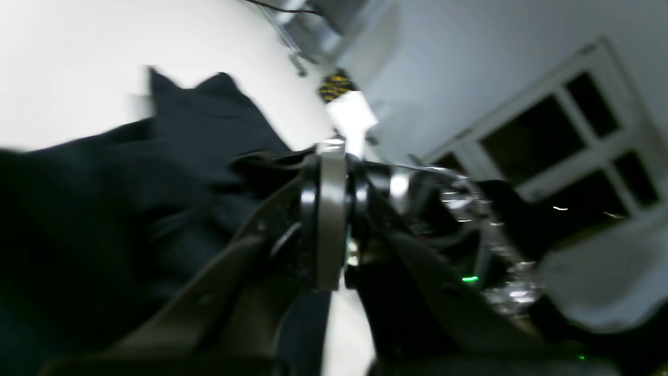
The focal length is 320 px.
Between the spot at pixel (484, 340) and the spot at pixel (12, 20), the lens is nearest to the spot at pixel (484, 340).
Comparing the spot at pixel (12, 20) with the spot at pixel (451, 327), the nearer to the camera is the spot at pixel (451, 327).
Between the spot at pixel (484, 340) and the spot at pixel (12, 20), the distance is 42.4 centimeters.
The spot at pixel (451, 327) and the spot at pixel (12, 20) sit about 42.0 centimeters from each other.
